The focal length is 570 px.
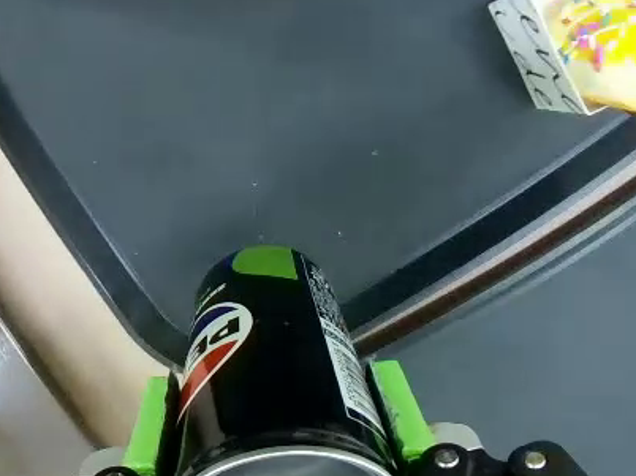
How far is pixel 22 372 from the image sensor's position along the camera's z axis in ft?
0.913

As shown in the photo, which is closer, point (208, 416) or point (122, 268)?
point (208, 416)

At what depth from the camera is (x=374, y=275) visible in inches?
10.38

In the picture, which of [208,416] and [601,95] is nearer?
[208,416]

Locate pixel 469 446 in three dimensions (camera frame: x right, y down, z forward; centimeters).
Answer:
(3.2, 4.3, 11.2)

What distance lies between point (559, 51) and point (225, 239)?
0.536ft

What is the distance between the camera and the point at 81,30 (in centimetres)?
23.5

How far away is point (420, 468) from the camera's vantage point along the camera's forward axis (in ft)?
0.345

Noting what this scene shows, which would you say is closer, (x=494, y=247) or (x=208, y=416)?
(x=208, y=416)

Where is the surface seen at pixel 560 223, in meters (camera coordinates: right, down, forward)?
(0.116, -0.006, 0.257)

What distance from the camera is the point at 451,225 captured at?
257 mm

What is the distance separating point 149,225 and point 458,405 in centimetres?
17.8

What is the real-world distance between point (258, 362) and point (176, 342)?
0.157 m

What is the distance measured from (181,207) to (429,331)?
0.131 m

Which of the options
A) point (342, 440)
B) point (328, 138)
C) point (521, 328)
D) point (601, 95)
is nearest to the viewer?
point (342, 440)

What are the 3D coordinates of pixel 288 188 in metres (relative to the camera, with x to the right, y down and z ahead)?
(-0.013, -0.022, 0.254)

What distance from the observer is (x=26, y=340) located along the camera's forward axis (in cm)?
27.5

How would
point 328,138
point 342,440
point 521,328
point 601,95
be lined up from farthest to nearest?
1. point 521,328
2. point 328,138
3. point 601,95
4. point 342,440

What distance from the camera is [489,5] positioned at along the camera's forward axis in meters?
0.228

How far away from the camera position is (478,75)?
239 millimetres

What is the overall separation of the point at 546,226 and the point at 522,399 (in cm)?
9.1

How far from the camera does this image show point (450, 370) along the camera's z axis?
27.6cm

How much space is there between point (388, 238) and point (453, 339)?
61 mm
